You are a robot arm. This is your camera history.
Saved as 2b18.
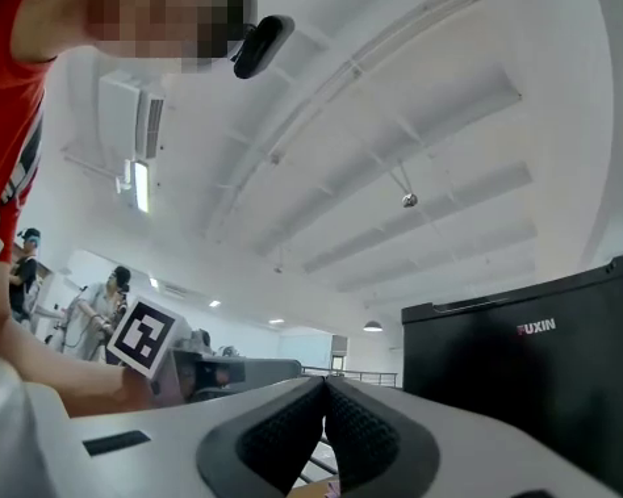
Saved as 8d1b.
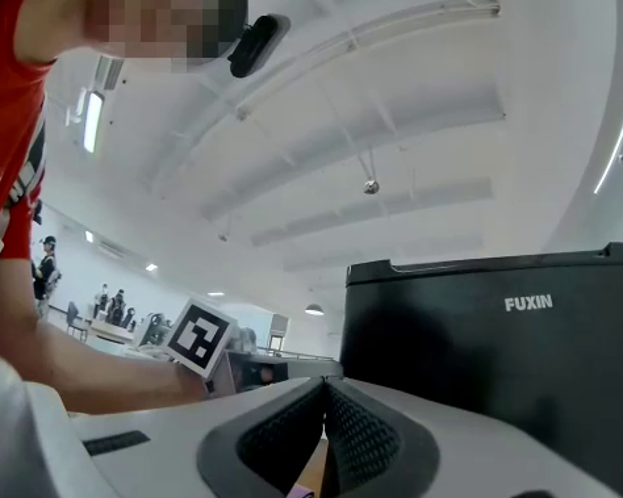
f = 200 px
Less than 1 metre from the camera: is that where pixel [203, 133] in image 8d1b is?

No

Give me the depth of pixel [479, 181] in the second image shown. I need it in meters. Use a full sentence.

The depth of pixel [479, 181] in the second image shown is 2.58 metres.

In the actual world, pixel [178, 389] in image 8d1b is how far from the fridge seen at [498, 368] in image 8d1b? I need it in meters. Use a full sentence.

The segment joining pixel [178, 389] in image 8d1b and the fridge seen at [498, 368] in image 8d1b has a length of 0.31 metres.

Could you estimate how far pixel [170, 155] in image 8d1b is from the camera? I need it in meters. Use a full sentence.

In camera coordinates, pixel [170, 155] in image 8d1b has a depth of 2.77 metres.

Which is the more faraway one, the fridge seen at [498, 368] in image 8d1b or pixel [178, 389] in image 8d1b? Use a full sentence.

Measured from the camera, the farther of the fridge seen at [498, 368] in image 8d1b and pixel [178, 389] in image 8d1b is pixel [178, 389] in image 8d1b.

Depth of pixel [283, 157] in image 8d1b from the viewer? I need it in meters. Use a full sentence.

From where the picture was taken, pixel [283, 157] in image 8d1b is about 2.88 metres away.

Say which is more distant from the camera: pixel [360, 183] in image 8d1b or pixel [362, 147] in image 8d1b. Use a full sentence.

Between pixel [360, 183] in image 8d1b and pixel [362, 147] in image 8d1b, the more distant from the lens is pixel [360, 183] in image 8d1b.

